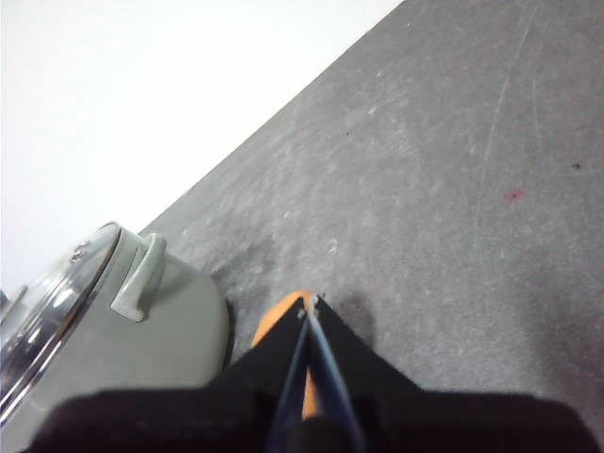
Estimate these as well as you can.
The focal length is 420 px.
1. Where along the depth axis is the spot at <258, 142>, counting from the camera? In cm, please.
75.5 centimeters.
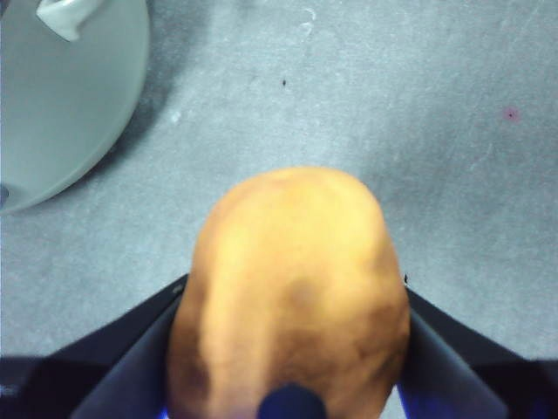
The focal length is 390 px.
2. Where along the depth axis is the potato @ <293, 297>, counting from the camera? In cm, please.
7.8 centimeters.
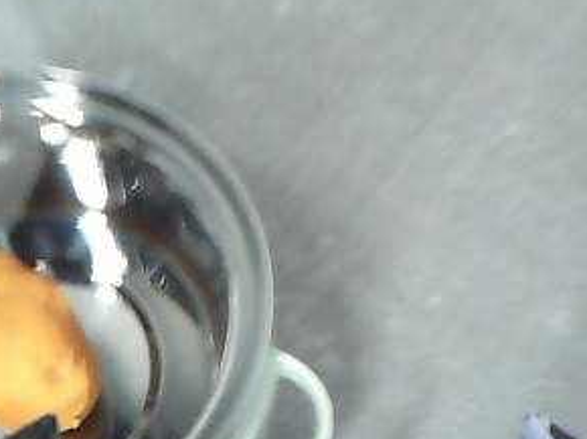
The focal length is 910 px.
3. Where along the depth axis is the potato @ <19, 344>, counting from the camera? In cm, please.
39.8 centimeters.
